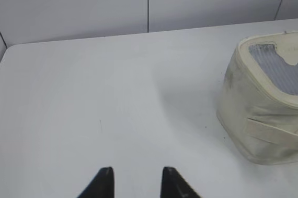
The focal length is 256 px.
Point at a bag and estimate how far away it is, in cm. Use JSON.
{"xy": [261, 104], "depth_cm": 33.0}
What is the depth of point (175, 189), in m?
0.095
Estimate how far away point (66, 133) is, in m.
0.471
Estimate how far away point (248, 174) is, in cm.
39.9
